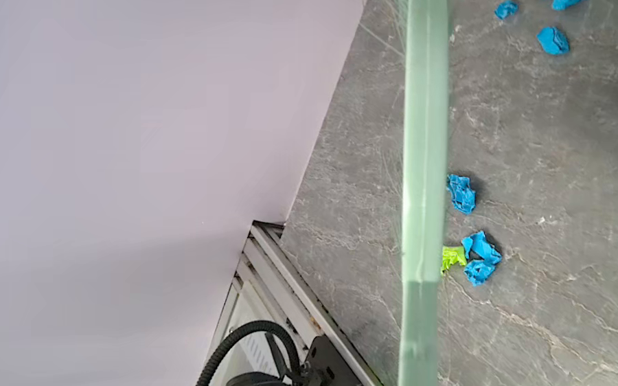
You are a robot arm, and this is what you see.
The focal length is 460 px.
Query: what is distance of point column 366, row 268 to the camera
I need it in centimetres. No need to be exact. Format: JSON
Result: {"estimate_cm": 46}
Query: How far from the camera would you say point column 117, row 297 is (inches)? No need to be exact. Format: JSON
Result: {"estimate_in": 26}
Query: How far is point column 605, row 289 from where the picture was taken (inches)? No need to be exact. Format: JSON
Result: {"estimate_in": 10}
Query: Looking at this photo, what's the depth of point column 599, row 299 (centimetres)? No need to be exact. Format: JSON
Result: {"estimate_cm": 26}
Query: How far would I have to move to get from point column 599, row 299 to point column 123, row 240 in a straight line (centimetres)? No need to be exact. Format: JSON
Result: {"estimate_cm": 54}
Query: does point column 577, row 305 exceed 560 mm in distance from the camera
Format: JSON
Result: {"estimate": false}
